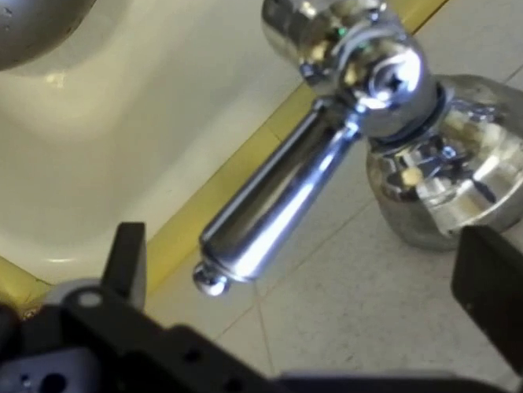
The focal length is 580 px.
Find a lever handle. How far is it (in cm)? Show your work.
Location: (256, 221)
Endpoints: (249, 179), (300, 219)
Apparent span = sqrt((300 - 249)^2 + (219 - 179)^2) = 65 px
Real span ≈ 1.6 cm
Depth = focal length * real span / apparent span = 580 * 1.6 / 65 = 14.3 cm
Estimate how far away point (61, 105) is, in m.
0.509
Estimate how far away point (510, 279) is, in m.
0.132
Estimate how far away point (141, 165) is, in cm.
43.2
